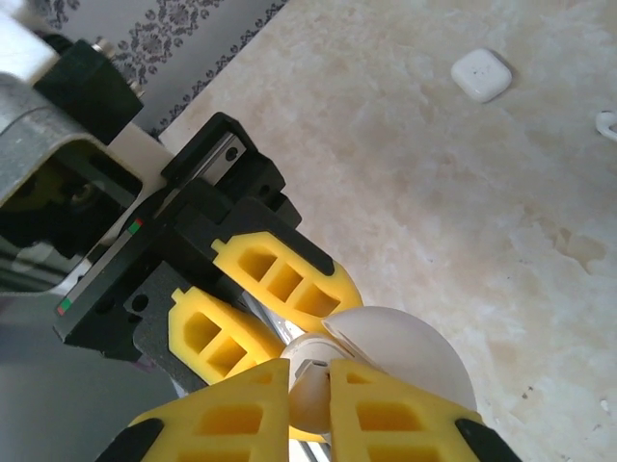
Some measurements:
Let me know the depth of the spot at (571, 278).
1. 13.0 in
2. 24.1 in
1.
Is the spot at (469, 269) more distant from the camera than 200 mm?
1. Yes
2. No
1.
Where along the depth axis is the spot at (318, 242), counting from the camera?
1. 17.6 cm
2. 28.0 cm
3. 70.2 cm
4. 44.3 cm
4.
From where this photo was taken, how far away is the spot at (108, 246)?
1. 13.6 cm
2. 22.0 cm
1.
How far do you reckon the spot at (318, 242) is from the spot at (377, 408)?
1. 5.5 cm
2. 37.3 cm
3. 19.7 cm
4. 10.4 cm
2.
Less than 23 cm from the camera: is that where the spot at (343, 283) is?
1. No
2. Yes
2.
